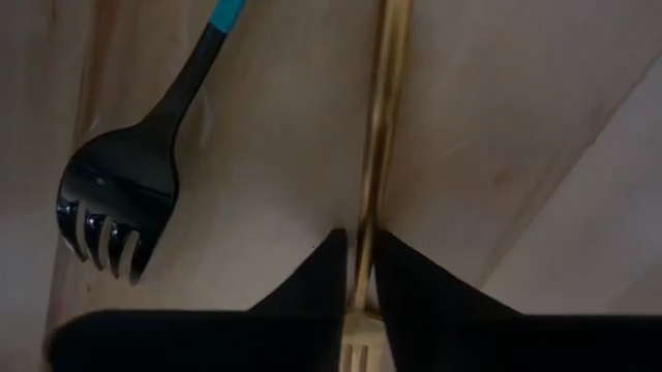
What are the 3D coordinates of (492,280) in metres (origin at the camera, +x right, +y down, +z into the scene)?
(0.050, 0.029, 0.105)

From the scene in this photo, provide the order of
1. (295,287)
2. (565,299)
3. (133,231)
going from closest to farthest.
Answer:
(295,287) < (133,231) < (565,299)

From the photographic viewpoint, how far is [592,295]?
107 millimetres

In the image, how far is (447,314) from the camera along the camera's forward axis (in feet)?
0.186

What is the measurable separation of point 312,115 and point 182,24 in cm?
3.6

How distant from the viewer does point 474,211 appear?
95mm

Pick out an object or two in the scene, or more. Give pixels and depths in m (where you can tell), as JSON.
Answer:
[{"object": "gold fork", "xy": [385, 114], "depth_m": 0.081}, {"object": "blue handle", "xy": [226, 14]}]

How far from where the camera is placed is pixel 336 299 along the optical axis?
2.54 inches

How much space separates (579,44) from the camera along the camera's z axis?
3.03 inches

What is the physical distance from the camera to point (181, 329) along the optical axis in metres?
0.034

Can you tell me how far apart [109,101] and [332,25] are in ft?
0.194

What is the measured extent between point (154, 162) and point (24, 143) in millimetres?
39

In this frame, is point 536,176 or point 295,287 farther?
point 536,176

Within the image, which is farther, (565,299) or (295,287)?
(565,299)

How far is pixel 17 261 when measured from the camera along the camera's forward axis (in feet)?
0.345

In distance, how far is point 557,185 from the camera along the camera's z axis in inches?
3.61

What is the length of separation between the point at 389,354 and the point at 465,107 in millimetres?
86

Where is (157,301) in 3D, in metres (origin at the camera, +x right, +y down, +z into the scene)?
(-0.058, 0.037, 0.109)
